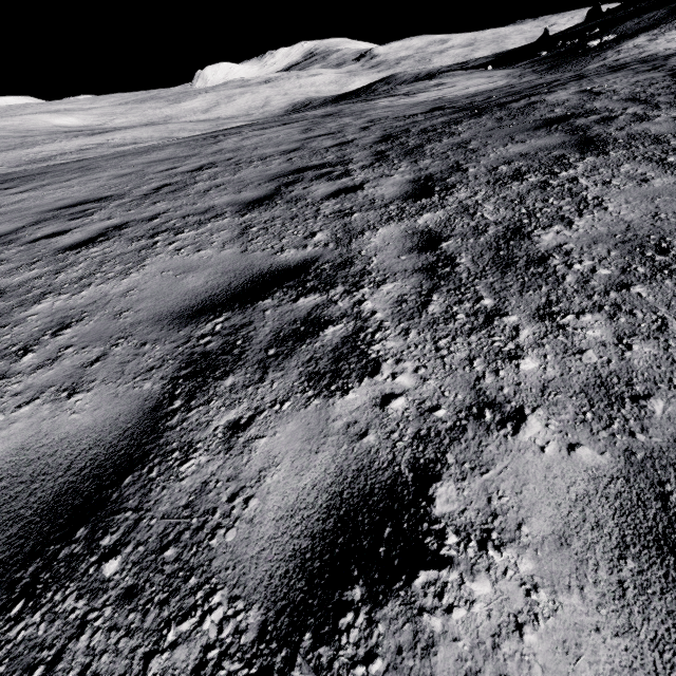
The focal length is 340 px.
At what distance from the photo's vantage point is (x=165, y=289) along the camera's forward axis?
9.11 feet

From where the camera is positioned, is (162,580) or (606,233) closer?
(162,580)

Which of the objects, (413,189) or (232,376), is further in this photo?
(413,189)

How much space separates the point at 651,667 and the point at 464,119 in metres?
8.57

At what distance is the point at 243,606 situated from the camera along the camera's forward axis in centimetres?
101

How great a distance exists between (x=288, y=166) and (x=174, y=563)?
21.4 ft

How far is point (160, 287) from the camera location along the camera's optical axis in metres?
2.82

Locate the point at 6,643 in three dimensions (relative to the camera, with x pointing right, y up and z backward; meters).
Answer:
(-1.00, -0.93, -1.02)

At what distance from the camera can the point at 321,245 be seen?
119 inches

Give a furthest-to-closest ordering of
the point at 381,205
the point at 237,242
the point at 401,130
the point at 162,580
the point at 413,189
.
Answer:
the point at 401,130 > the point at 413,189 > the point at 381,205 > the point at 237,242 > the point at 162,580

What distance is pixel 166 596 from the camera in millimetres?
1061

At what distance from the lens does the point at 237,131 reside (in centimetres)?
1371

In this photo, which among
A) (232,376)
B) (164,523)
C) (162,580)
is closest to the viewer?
(162,580)

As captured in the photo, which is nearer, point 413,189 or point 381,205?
point 381,205

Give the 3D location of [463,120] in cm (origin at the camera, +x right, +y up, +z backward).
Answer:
(263, 455, -709)

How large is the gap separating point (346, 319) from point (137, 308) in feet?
5.47

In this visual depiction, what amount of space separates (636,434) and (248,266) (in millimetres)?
2670

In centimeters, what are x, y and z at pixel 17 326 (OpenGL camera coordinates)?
(-250, 9, -264)

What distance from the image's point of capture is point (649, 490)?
1100 millimetres

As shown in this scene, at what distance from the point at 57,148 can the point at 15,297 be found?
68.3 metres

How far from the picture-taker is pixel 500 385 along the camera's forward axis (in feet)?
4.99

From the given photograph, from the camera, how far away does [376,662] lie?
88 cm

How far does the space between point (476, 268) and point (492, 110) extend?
23.6 ft
